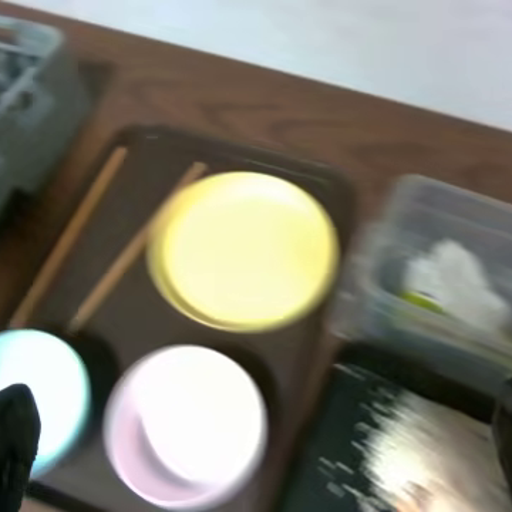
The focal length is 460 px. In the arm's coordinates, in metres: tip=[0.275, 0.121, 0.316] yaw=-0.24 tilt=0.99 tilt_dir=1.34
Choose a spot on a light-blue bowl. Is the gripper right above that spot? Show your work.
Light-blue bowl: at (22, 356)
Going straight down, the gripper lands at: (262, 510)
Offset right in the image ~ -0.213 m
Offset up in the image ~ 0.117 m
Image right, in the arm's axes = (cos(yaw), sin(yaw)) = (cos(-0.24), sin(-0.24)) = (0.971, -0.238)
Image up, in the arm's axes = (-sin(yaw), cos(yaw)) = (0.238, 0.971)
Move = offset right * image right + offset up * image up = -0.213 * (0.971, -0.238) + 0.117 * (0.238, 0.971) = (-0.179, 0.164) m
New position = tip + move = (0.275, 0.121) + (-0.179, 0.164) = (0.096, 0.285) m
Distance to move = sqrt((-0.179)**2 + 0.164**2) = 0.243 m
Lined up (within 0.02 m)? 0.243 >= 0.02, so no
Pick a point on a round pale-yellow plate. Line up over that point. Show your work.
Round pale-yellow plate: at (242, 253)
Going straight down, the gripper lands at: (262, 510)
Offset right in the image ~ -0.022 m
Offset up in the image ~ 0.236 m
Image right, in the arm's axes = (cos(yaw), sin(yaw)) = (cos(-0.24), sin(-0.24)) = (0.971, -0.238)
Image up, in the arm's axes = (-sin(yaw), cos(yaw)) = (0.238, 0.971)
Move = offset right * image right + offset up * image up = -0.022 * (0.971, -0.238) + 0.236 * (0.238, 0.971) = (0.035, 0.234) m
New position = tip + move = (0.275, 0.121) + (0.035, 0.234) = (0.310, 0.355) m
Distance to move = sqrt(0.035**2 + 0.234**2) = 0.237 m
Lined up before the move (within 0.02 m)? 0.237 >= 0.02, so no
